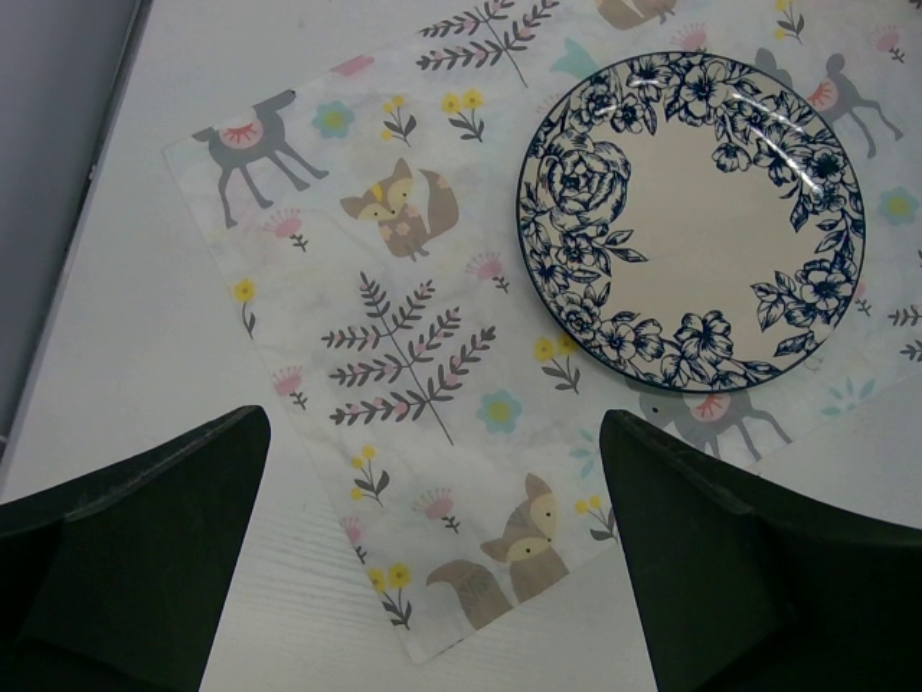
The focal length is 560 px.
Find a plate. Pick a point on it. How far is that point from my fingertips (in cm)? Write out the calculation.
Where the fingertips would meet: pixel (433, 419), depth: about 14.9 cm
Plate: pixel (689, 205), depth: about 35.6 cm
Forward = object depth - fingertip depth = 35.6 - 14.9 = 20.7 cm
Right of the fingertips: about 15.5 cm
Down from the fingertips: about -11.2 cm
Straight-line distance = sqrt(forward^2 + right^2 + down^2) = sqrt(20.7^2 + 15.5^2 + (-11.2)^2) = 28.2 cm
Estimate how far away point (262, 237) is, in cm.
34.9
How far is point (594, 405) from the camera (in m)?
0.341
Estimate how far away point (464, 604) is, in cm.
32.6
